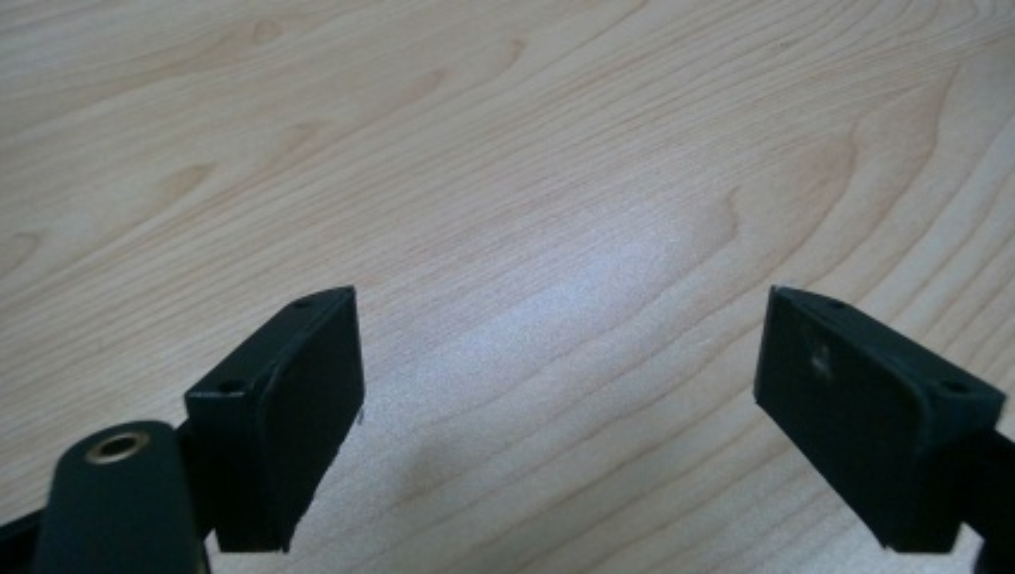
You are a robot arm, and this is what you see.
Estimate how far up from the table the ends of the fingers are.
21 mm

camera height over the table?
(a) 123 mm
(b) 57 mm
(a) 123 mm

